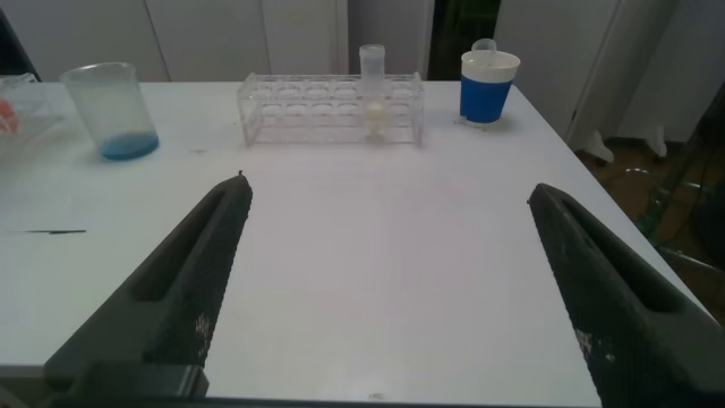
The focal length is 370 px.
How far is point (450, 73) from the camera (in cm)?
251.0
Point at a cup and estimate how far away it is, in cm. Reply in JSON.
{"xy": [489, 66], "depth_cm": 50.1}
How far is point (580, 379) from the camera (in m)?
0.250
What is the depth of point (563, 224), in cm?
9.9
